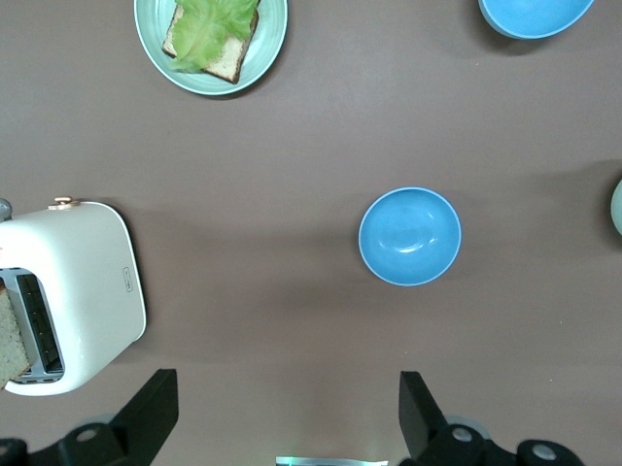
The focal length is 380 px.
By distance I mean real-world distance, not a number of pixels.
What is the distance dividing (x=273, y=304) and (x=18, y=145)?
0.45 metres

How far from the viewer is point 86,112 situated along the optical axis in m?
0.54

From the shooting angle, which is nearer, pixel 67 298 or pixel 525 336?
pixel 67 298

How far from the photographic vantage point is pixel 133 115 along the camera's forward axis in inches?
21.03

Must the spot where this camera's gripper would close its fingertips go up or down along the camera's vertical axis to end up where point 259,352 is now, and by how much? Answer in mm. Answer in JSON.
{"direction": "down", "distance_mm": 125}

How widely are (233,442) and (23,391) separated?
335mm

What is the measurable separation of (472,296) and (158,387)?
0.52 metres

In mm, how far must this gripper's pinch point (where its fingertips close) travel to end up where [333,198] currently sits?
397

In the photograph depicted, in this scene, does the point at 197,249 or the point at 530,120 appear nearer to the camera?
the point at 530,120

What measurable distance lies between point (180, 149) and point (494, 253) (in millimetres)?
477

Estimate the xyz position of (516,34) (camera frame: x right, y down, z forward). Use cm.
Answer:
(23.6, -23.6, 43.4)

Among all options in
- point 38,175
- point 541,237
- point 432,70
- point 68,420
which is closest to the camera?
point 432,70

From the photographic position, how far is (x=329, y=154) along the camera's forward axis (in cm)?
52.7

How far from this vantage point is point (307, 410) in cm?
62.8

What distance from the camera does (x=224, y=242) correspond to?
569 millimetres

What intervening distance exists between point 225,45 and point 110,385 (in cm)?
58.4

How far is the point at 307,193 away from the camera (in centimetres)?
54.3

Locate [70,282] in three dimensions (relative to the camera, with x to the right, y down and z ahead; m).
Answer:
(-0.288, 0.053, 0.441)

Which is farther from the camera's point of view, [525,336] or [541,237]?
[525,336]

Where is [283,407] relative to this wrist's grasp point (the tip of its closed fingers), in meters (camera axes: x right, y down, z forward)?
(-0.041, 0.224, 0.466)

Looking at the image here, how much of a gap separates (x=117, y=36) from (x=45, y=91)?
0.446 ft

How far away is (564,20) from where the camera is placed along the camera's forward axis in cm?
43.5

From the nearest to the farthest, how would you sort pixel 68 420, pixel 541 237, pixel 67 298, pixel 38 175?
pixel 67 298 < pixel 541 237 < pixel 38 175 < pixel 68 420

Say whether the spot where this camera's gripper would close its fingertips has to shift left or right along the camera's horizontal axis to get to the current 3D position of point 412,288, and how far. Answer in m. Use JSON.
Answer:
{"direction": "right", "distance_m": 0.158}

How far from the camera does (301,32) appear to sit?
0.49 m

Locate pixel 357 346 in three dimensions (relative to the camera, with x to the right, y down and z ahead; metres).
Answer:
(0.068, 0.172, 0.593)

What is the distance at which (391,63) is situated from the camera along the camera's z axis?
1.620 ft
